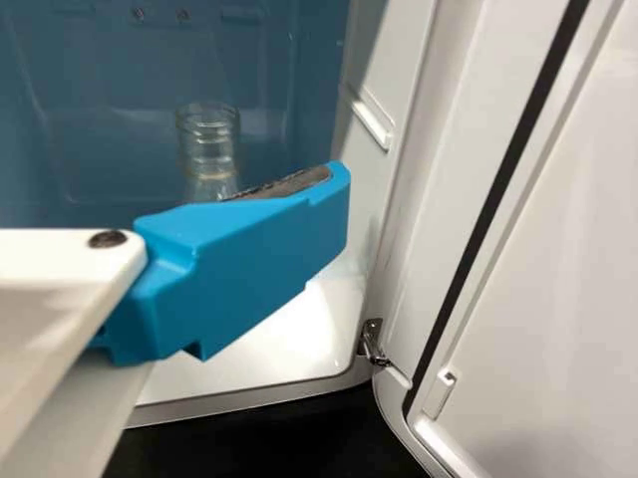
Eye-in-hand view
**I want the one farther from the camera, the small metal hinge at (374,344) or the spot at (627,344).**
the small metal hinge at (374,344)

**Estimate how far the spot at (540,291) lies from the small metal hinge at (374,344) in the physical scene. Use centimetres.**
12.4 centimetres

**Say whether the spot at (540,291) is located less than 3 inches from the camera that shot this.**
nope

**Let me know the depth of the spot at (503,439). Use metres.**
0.218 metres

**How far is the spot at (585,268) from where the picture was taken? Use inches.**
6.2 inches

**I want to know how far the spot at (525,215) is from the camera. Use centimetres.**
17.1 centimetres

